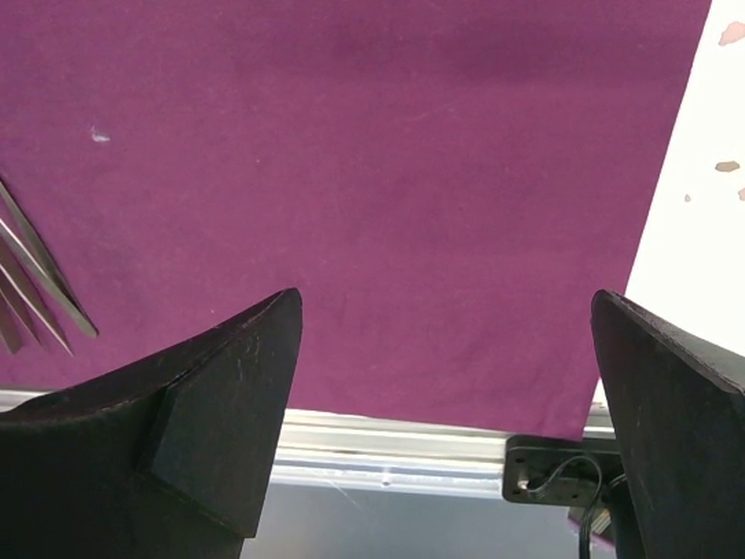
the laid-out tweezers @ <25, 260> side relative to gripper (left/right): left
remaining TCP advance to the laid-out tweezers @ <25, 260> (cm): 9.4
